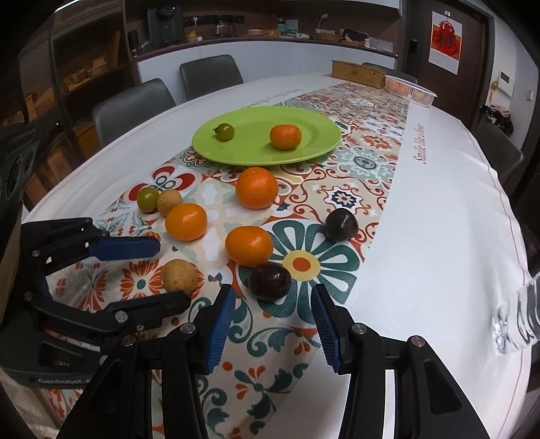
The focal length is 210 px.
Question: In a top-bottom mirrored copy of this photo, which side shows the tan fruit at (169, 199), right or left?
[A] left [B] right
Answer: A

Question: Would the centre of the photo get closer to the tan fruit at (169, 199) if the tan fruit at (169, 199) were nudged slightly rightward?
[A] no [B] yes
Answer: B

